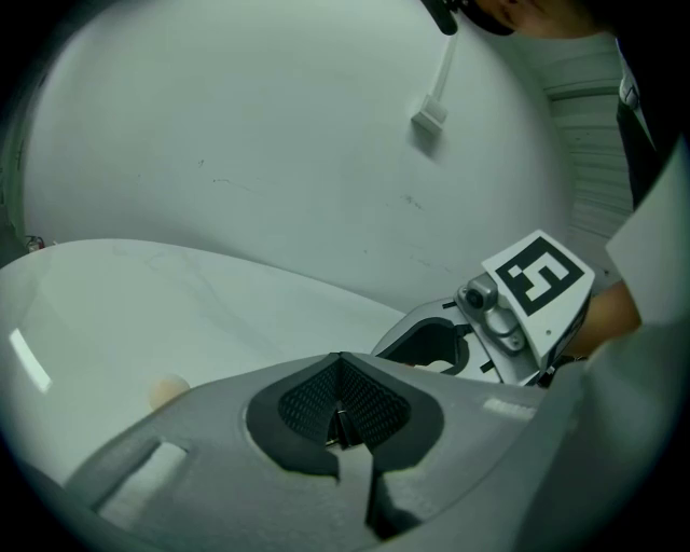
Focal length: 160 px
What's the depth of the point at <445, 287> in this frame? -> 59.4 centimetres
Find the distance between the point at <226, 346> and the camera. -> 17.3 centimetres
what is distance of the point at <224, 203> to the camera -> 35.2 centimetres
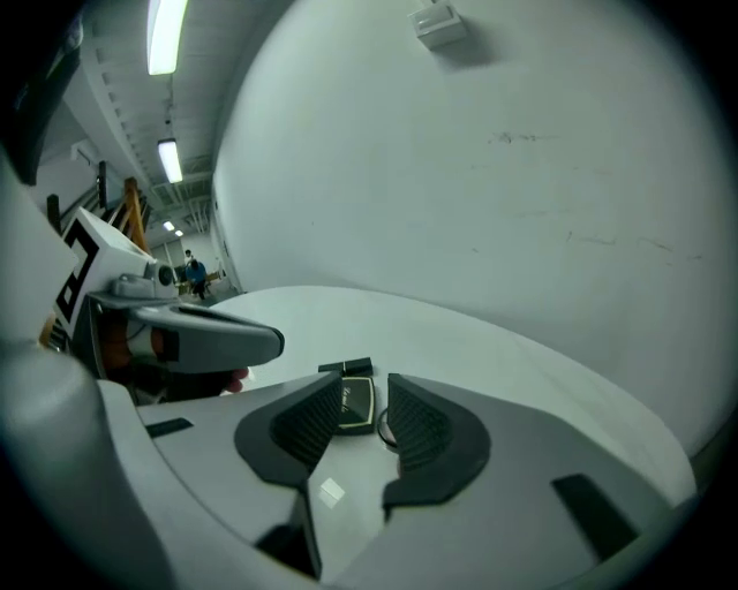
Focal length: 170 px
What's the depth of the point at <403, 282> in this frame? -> 42.2 centimetres
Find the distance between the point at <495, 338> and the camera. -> 25.3 centimetres
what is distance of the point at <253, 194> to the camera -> 92.4 centimetres
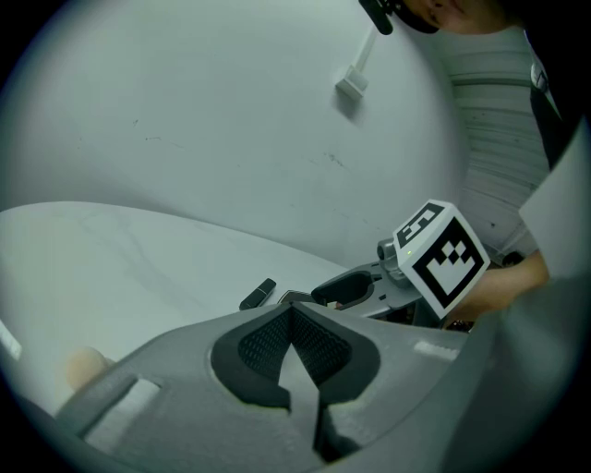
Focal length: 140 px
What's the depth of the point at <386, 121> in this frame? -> 41.1 centimetres
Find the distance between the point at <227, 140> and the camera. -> 30.0 centimetres
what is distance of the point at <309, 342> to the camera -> 7.6 centimetres
